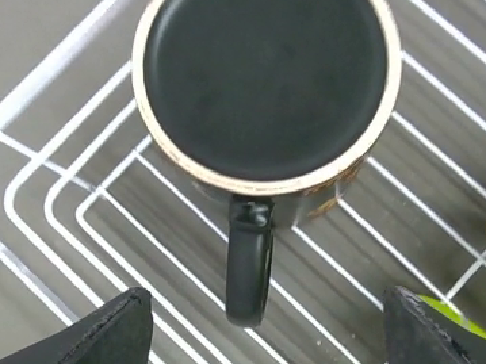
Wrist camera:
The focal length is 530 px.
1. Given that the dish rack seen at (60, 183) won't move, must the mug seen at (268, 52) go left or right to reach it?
left
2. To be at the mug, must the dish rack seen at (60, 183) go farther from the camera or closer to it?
closer
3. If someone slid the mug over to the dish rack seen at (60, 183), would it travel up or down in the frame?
down
